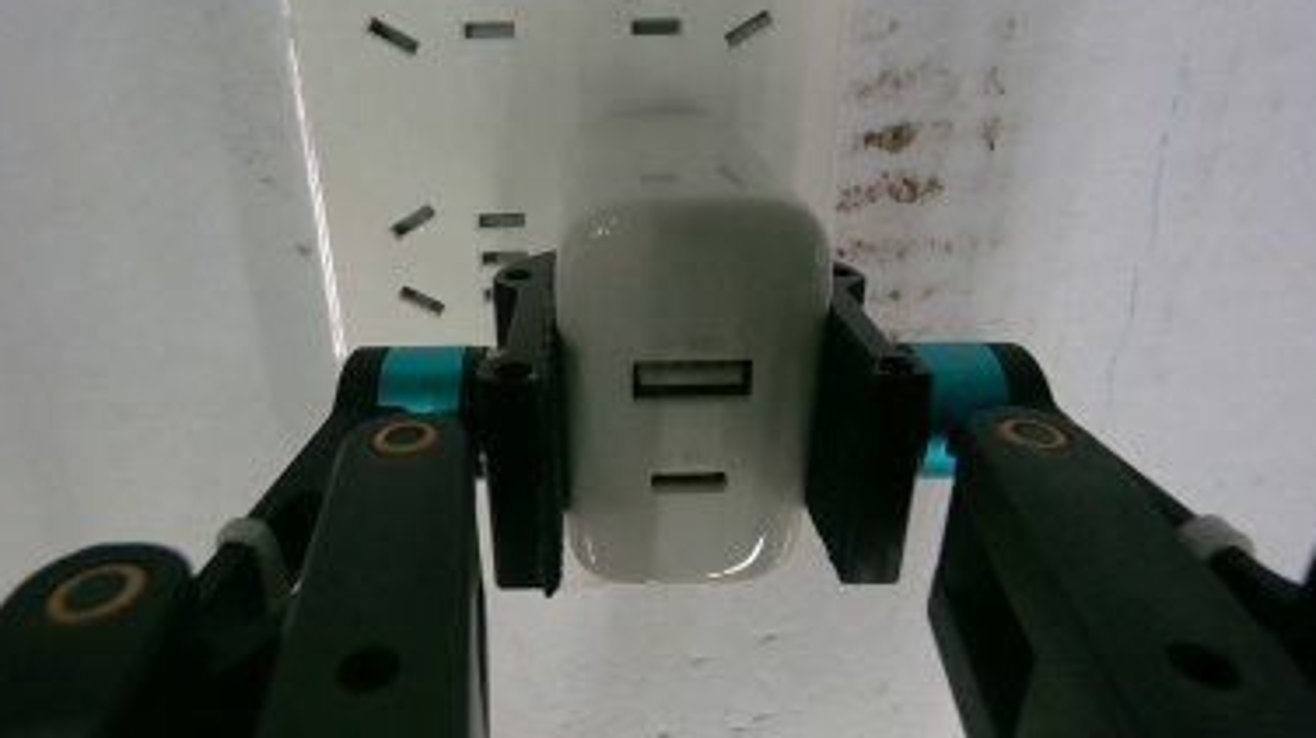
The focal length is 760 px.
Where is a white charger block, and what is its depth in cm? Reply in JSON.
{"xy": [694, 253], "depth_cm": 8.6}
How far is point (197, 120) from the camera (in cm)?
13.9
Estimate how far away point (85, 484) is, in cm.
16.4
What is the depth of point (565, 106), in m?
0.119
